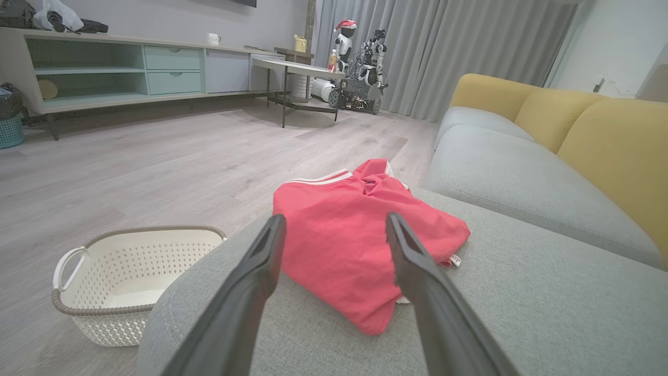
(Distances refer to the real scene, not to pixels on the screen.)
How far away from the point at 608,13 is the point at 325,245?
3128 mm

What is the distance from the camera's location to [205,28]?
6.850ft

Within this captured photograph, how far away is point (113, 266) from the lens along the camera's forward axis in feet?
1.949

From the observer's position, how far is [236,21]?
232.7cm

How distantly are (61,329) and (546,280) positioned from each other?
2.903 feet

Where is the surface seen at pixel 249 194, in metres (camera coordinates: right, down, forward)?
(-0.363, -0.020, 1.100)

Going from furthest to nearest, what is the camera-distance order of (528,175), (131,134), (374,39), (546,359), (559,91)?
(374,39) > (559,91) > (131,134) > (528,175) > (546,359)

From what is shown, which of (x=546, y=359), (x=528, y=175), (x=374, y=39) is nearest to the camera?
(x=546, y=359)

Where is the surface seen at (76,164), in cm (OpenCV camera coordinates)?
(-113.7, -15.5, 107.8)

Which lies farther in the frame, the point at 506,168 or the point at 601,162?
the point at 601,162

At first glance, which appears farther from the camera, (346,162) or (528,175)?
(346,162)

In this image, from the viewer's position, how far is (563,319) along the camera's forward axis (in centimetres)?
26.1

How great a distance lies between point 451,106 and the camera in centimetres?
266.9

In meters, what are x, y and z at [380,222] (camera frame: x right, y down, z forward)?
(0.047, 0.023, 0.259)

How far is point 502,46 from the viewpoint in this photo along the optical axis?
9.604 feet

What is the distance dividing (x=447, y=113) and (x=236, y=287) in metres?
2.607

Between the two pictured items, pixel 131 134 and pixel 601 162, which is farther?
pixel 131 134

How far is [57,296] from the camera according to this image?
0.434 metres

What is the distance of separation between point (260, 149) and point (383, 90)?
268.5 cm

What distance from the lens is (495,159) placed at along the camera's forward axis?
85.2 centimetres

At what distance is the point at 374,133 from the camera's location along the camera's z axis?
239.4 centimetres

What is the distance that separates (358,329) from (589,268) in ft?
1.185

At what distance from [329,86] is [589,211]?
10.327 feet
